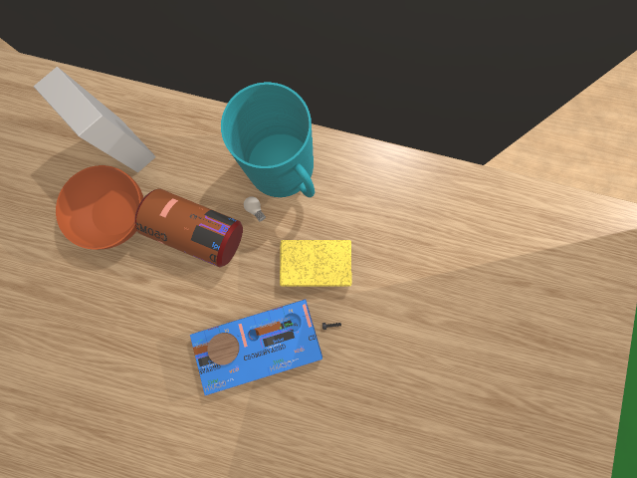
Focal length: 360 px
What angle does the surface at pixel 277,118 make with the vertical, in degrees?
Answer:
1°.
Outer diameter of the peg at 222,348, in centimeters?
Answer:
4.0 centimeters.
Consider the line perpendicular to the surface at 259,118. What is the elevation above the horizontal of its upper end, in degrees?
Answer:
1°.
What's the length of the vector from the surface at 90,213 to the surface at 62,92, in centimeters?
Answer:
17.2 centimeters.
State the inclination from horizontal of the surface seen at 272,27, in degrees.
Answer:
90°.
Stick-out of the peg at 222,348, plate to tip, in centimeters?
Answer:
0.6 centimeters.
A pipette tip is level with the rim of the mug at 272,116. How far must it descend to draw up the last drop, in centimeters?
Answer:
12.8 centimeters.
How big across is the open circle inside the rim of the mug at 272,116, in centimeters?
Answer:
9.3 centimeters.
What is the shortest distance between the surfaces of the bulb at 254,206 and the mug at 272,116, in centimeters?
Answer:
1.2 centimeters.
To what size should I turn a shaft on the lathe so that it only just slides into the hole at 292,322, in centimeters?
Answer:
2.4 centimeters.
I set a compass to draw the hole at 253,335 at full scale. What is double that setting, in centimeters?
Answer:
1.6 centimeters.
